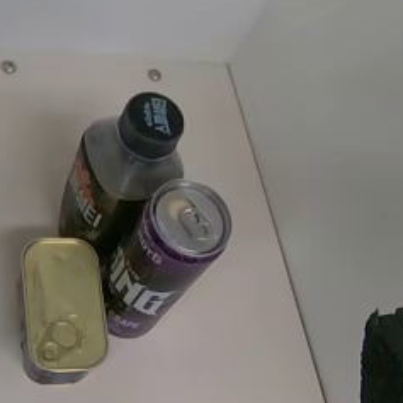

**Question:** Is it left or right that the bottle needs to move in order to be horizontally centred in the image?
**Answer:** right

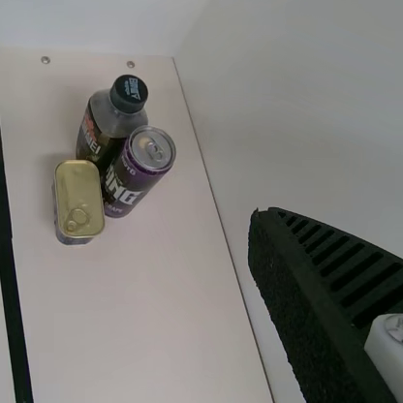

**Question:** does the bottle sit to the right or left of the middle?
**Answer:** left

